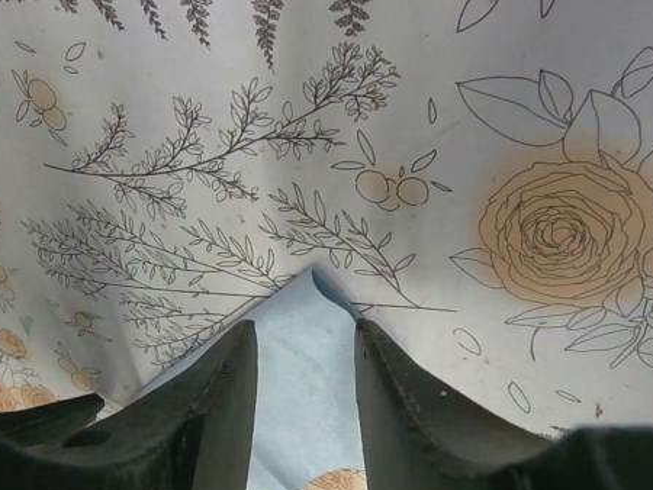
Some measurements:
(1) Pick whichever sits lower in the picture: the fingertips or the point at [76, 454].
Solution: the point at [76, 454]
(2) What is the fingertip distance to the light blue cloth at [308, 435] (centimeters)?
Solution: approximately 8.2 centimeters
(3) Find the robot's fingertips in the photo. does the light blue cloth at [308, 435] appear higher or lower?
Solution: lower
